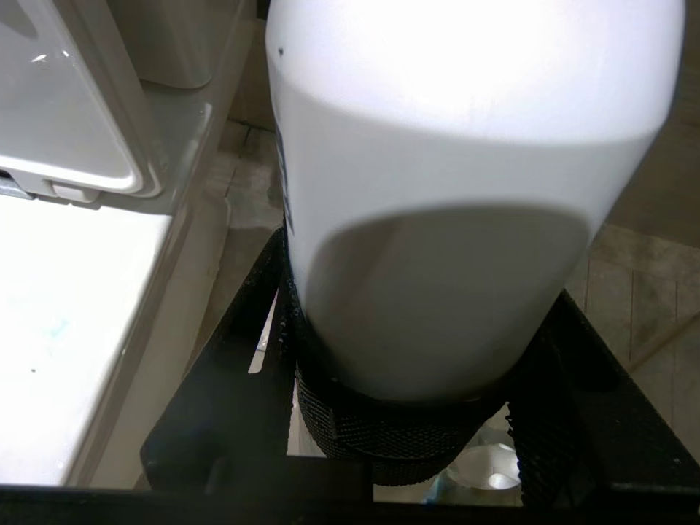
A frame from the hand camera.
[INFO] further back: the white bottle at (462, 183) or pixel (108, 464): pixel (108, 464)
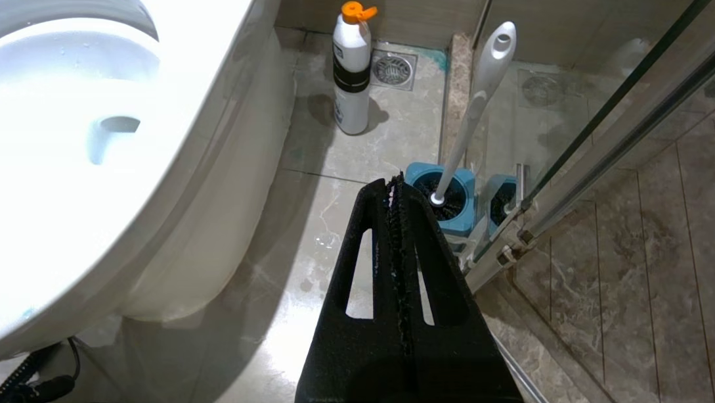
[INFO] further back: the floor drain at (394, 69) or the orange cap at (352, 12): floor drain
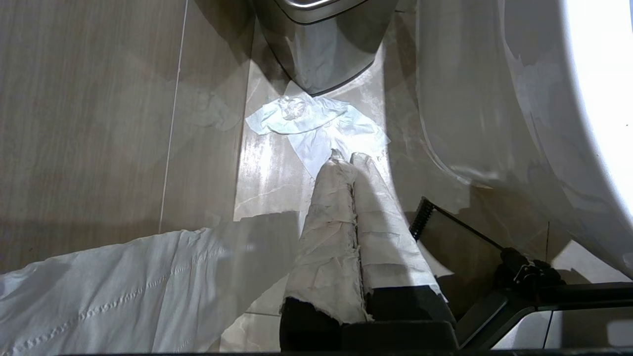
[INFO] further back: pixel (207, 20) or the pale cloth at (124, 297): pixel (207, 20)
